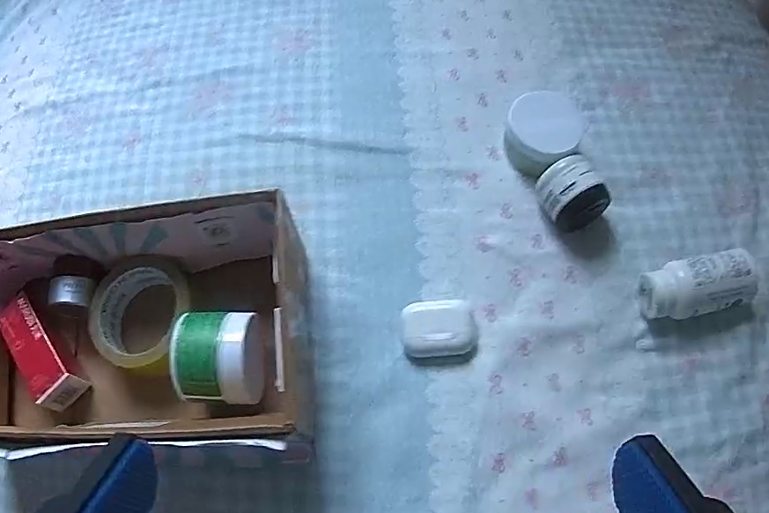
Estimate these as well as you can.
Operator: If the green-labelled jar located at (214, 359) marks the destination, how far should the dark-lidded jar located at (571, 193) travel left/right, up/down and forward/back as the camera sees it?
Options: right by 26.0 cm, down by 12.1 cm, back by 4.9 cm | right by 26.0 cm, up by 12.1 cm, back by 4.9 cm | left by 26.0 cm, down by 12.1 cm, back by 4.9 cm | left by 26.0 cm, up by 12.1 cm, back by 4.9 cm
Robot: left by 26.0 cm, down by 12.1 cm, back by 4.9 cm
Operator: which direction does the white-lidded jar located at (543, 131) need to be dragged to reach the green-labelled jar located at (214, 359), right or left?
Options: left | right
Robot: left
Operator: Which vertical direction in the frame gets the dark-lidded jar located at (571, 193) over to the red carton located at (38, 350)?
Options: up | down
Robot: down
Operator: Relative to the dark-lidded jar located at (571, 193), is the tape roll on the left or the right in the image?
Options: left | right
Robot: left
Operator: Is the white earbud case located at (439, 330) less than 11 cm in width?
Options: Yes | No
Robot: Yes
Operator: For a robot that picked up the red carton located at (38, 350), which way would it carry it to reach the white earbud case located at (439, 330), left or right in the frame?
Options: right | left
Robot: right
